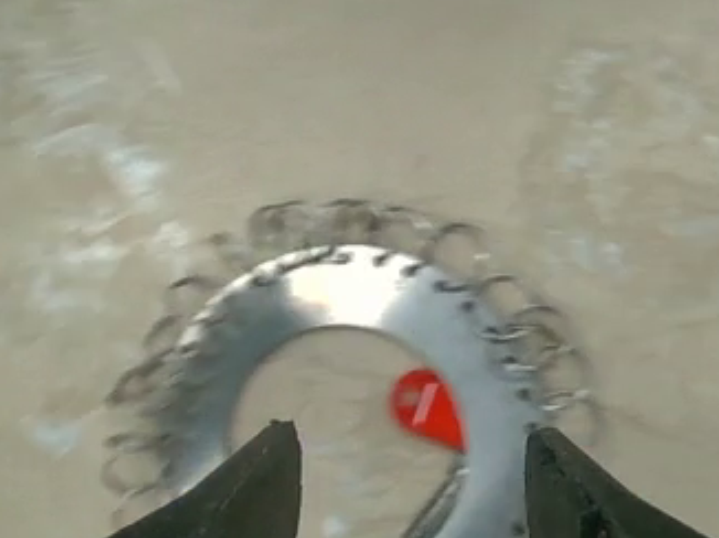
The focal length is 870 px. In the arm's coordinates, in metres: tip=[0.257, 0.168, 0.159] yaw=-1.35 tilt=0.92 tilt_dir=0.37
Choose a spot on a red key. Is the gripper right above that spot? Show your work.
Red key: at (422, 404)
Spot straight below the gripper: (497, 410)
Error right in the image: about -0.025 m
Error up in the image: about 0.002 m
Image right, in the arm's axes = (cos(yaw), sin(yaw)) = (cos(-1.35), sin(-1.35)) = (0.219, -0.976)
Image up, in the arm's axes = (-sin(yaw), cos(yaw)) = (0.976, 0.219)
Move = error right * image right + error up * image up = -0.025 * (0.219, -0.976) + 0.002 * (0.976, 0.219) = (-0.004, 0.025) m
Target = tip + move = (0.257, 0.168) + (-0.004, 0.025) = (0.253, 0.193) m
Distance to move = sqrt((-0.004)^2 + 0.025^2) = 0.025 m
Lined up (within 0.02 m)? 0.025 >= 0.02, so no
